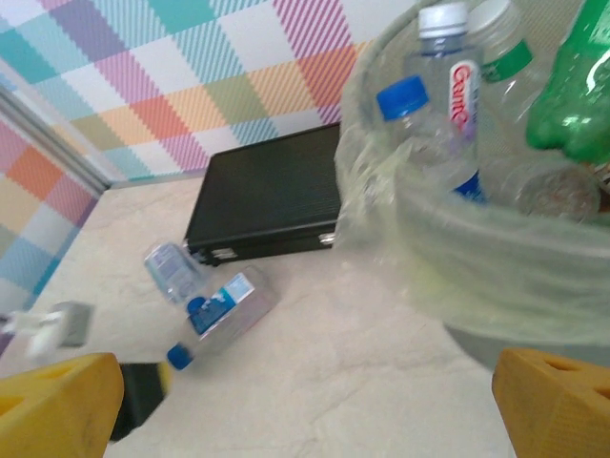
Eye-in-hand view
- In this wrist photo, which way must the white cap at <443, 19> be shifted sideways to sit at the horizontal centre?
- left
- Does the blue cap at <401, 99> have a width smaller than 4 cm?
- yes
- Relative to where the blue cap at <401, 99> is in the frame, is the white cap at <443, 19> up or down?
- up
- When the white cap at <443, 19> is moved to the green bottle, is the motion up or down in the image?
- down
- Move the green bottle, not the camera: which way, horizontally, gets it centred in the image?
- left
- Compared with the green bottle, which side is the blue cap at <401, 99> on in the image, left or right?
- left
